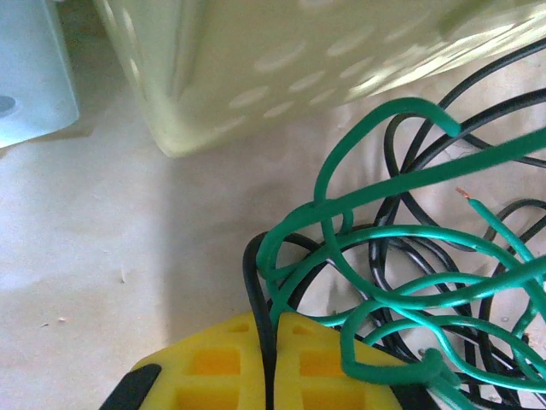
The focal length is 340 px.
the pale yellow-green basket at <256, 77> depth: 60 mm
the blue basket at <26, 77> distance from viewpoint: 57 mm
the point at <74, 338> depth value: 80 mm
